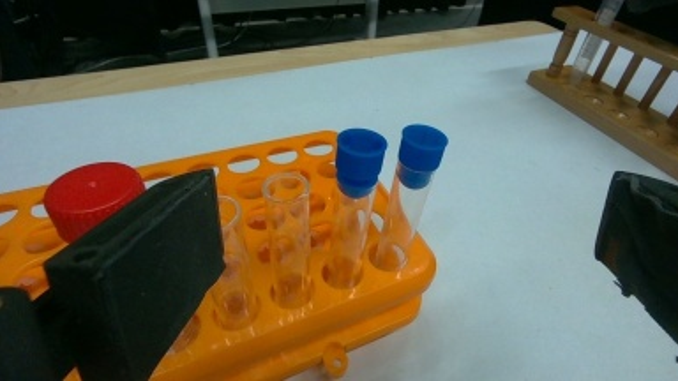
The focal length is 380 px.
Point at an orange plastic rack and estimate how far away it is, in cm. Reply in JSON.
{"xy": [302, 337], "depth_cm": 15.6}
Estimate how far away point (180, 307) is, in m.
0.07
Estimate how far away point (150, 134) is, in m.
0.31
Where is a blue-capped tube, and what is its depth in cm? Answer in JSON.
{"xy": [422, 138], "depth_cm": 13.4}
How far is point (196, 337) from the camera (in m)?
0.14
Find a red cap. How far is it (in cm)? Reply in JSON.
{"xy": [92, 191], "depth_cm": 9.2}
